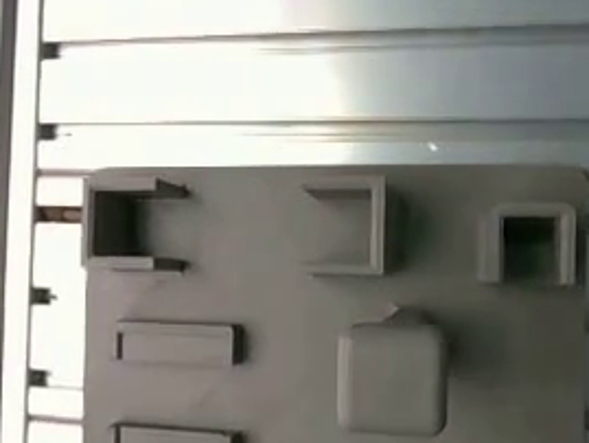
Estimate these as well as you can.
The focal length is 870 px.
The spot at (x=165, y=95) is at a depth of 0.393 m.
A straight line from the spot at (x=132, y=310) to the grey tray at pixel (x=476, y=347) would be 0.148 m long.
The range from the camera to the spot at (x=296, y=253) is 0.372 m.
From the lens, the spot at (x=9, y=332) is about 0.397 m away.
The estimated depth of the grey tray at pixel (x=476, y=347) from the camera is 0.360 m.
